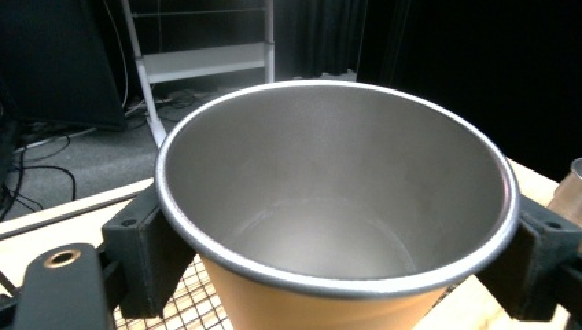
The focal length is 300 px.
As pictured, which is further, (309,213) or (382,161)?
(309,213)

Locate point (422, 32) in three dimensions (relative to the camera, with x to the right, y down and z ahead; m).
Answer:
(0.578, -0.587, 1.308)

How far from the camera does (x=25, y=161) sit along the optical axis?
54.35 inches

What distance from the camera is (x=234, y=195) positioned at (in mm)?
100

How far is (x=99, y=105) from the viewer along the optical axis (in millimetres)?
1382

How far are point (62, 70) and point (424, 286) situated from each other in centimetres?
166.7

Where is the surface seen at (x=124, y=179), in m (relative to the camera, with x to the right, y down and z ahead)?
(-0.741, 0.062, 1.315)

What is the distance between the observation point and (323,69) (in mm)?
2371

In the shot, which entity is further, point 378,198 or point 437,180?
point 378,198

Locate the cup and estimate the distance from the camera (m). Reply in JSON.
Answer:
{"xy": [336, 206], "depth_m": 0.123}

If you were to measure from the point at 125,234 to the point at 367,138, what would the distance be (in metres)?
0.07

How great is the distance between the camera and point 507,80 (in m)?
1.05

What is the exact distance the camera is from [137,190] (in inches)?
14.54

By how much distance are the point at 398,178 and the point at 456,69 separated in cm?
134.2

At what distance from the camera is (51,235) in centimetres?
31.1

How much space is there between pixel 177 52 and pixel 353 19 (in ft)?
4.51

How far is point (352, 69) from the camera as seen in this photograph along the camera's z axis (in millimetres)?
2517

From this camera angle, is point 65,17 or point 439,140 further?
point 65,17
